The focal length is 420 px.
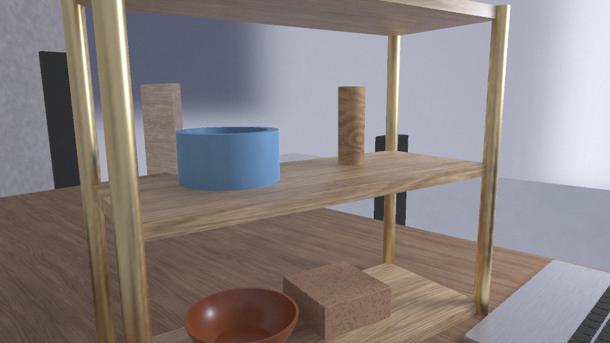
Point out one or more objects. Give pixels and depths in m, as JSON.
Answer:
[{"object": "cylinder", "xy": [351, 125], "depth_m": 0.475}, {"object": "box", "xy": [338, 298], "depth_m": 0.451}]

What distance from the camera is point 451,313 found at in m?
0.491

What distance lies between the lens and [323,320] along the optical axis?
1.429 feet

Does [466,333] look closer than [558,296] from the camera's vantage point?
Yes

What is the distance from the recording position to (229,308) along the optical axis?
46.9 centimetres

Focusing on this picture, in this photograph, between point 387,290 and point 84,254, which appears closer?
point 387,290

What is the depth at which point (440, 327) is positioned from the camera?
0.476 metres

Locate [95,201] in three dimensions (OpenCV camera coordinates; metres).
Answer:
(-0.189, 0.027, 0.380)

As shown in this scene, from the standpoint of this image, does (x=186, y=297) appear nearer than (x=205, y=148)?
No

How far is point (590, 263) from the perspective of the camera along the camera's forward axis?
7.125 ft

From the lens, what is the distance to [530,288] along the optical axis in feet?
1.814

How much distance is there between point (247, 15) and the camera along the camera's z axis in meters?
0.422

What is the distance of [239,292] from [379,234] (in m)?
0.399

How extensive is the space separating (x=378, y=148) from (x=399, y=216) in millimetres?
346

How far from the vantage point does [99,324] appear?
1.346 ft

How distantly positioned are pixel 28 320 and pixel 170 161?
2053mm

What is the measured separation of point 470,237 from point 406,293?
87.63 inches

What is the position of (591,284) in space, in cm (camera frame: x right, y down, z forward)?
(38.4, 15.1, 56.5)
